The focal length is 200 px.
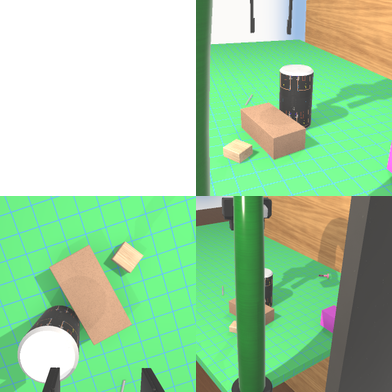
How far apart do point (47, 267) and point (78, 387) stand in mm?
215

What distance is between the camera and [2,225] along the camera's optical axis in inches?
11.80

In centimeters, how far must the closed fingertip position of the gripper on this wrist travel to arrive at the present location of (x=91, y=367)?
21.2

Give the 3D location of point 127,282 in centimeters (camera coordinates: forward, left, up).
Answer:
(32.8, -4.9, 1.9)

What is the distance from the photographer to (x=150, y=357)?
0.348 m

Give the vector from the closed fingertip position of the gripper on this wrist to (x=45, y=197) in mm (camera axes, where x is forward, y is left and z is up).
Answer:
(158, 82, 210)

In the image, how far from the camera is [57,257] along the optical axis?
1.027 feet

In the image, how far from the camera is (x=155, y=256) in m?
0.326

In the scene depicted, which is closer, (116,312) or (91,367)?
(116,312)

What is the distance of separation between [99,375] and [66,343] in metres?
0.169

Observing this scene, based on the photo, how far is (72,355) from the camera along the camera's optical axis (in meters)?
0.209

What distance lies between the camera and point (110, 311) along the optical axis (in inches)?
11.33

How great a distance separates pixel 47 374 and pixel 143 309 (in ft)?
0.629

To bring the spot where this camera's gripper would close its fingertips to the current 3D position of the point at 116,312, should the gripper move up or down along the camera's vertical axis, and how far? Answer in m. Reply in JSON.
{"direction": "up", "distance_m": 0.035}

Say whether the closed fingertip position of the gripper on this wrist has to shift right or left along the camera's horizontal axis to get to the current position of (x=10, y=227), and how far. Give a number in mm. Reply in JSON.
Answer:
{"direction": "left", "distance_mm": 138}

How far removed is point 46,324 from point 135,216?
0.219 metres

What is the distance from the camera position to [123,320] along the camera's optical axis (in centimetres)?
29.1

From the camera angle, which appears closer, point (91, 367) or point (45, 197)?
point (45, 197)

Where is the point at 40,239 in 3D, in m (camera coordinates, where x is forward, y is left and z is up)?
(0.307, 0.090, 0.085)

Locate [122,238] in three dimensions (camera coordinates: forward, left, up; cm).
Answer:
(31.7, -3.8, 8.9)

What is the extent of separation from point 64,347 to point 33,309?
0.453 ft

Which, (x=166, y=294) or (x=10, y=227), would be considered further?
(x=166, y=294)

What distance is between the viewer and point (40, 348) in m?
0.205

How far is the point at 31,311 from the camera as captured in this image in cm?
32.1

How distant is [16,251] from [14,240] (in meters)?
0.017
